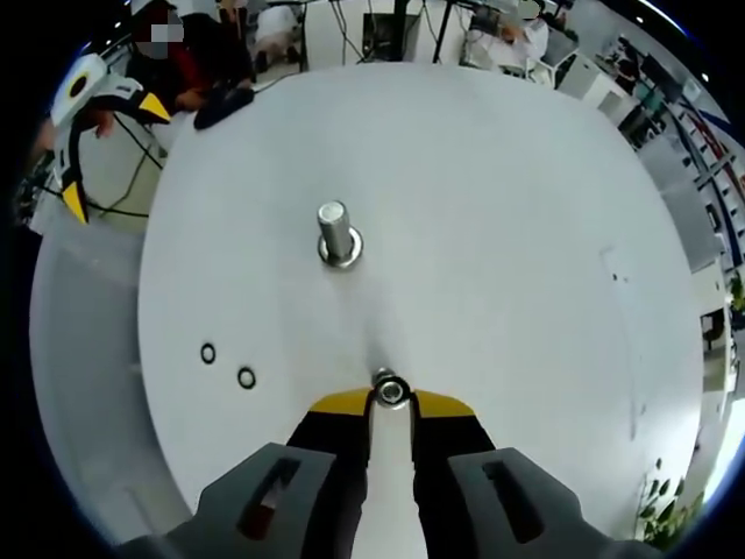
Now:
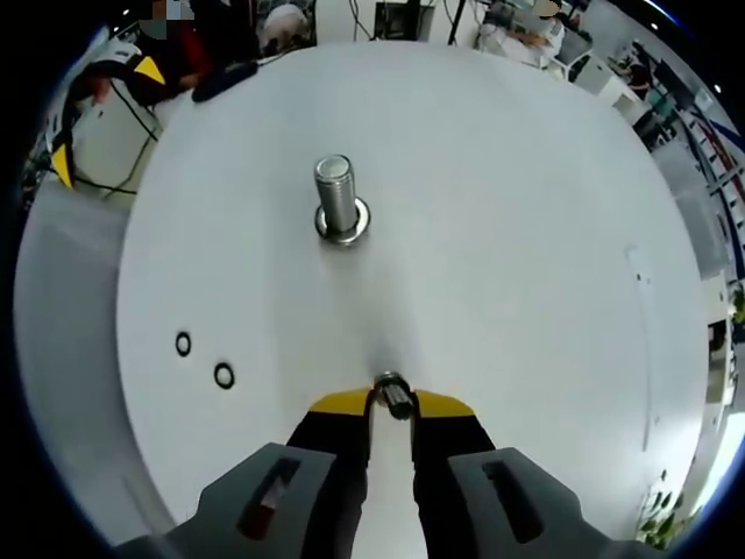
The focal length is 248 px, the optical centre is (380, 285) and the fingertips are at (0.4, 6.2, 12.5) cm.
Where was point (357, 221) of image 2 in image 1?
[353, 247]
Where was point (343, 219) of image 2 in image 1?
[341, 247]
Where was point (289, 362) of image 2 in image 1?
[301, 365]
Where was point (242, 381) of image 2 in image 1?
[262, 382]
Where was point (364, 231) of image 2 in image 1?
[359, 255]
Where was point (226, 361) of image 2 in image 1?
[248, 366]
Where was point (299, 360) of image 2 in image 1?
[309, 363]
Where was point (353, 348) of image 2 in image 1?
[354, 354]
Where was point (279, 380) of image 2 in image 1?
[294, 380]
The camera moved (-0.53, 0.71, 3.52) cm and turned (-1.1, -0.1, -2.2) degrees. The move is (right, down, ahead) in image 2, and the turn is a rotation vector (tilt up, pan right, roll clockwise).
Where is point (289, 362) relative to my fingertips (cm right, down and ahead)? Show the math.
Same point in image 1: (301, 365)
Lens distortion: small
Corrected for the turn = (301, 365) rotated by (1.1, 0.1, 2.2) degrees = (299, 357)
Disparity in x = 299 - 289 = 10 px
Pixels from centre = 299 - 380 = -81 px
Depth = (focal length * move right - pixels from centre * move ahead) / disparity = (248 * (-0.53) - (-81) * 3.52) / 10 = (-131.44 - (-285.12)) / 10 = 153.68 / 10 = 15.4 cm
Right of the camera ≈ -6.2 cm
Down from the camera ≈ 5.3 cm
Offset = (right, down, depth) - fingertips = (-6.2, 5.3, 15.4) - (0.4, 6.2, 12.5) = (-6.6, -0.9, 2.9) cm
Between the fingers? no
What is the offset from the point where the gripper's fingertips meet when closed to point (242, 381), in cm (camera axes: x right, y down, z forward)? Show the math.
Same point in image 1: (262, 382)
Lens distortion: too large to triangulate
Depth by eye ≈ 13.8 cm
Right of the camera ≈ -9.3 cm
Down from the camera ≈ 6.5 cm
Offset = (right, down, depth) - fingertips = (-9.3, 6.5, 13.8) - (0.4, 6.2, 12.5) = (-9.7, 0.3, 1.3) cm
Between the fingers? no
